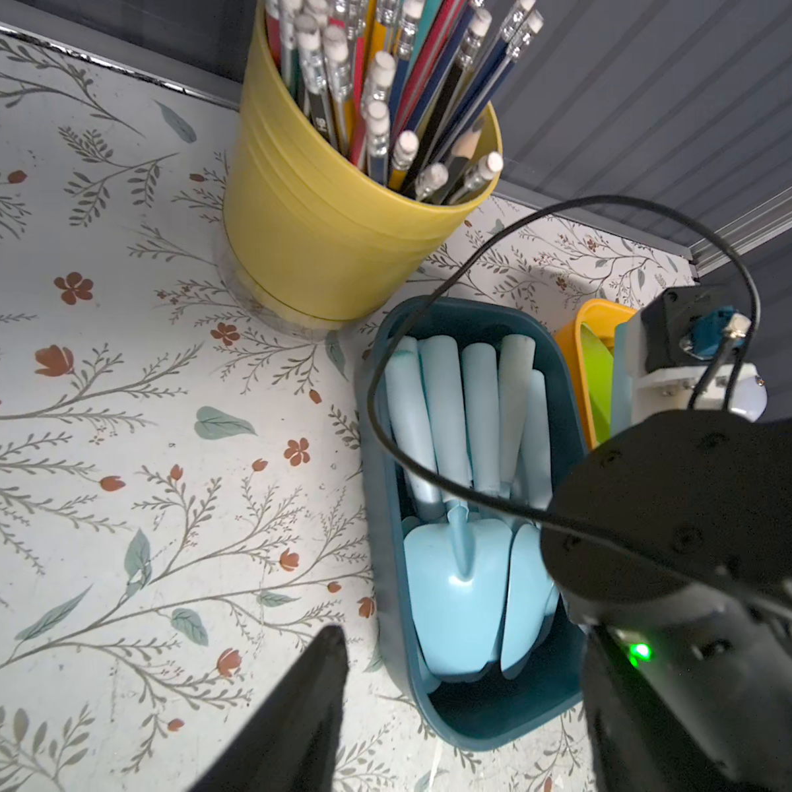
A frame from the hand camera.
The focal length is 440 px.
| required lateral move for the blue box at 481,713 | right |
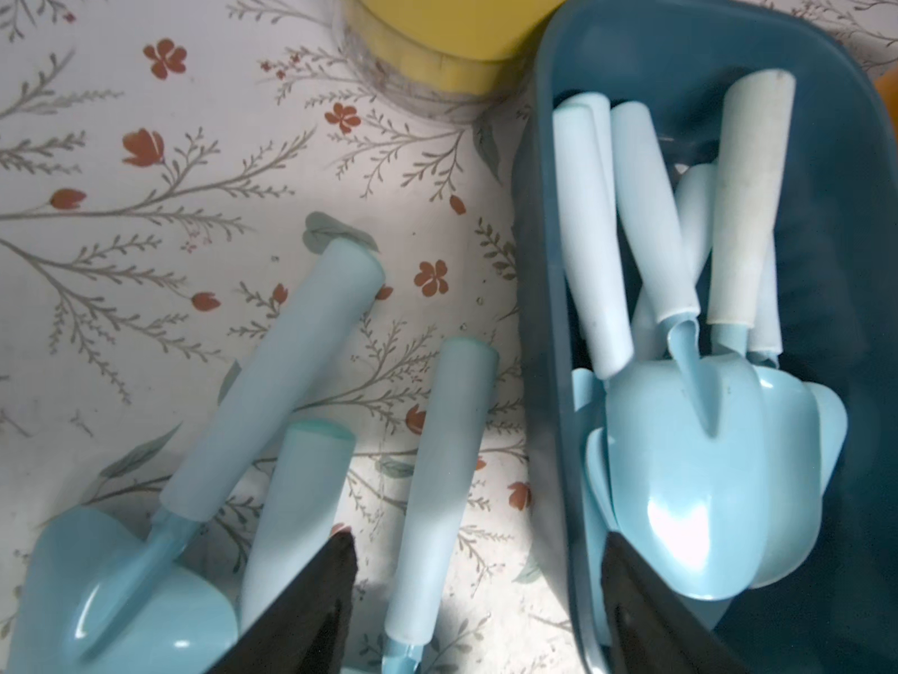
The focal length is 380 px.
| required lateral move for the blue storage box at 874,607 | right |
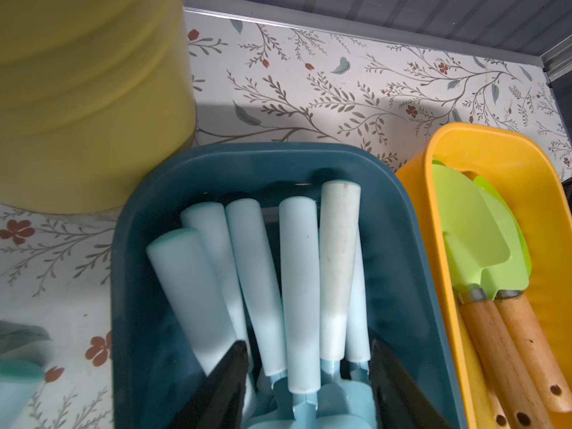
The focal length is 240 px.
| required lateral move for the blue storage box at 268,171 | left |
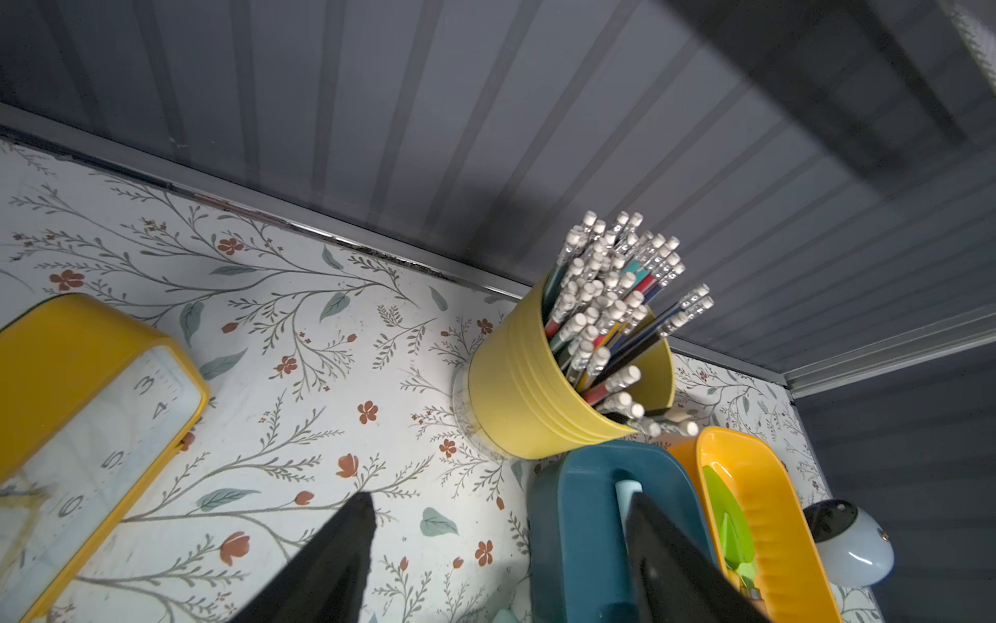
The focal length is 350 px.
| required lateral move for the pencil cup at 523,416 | right |
